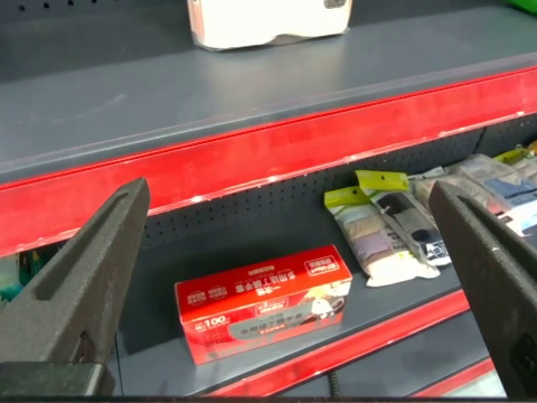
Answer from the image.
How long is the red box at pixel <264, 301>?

24.3 cm

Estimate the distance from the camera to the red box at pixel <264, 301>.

49.6 cm

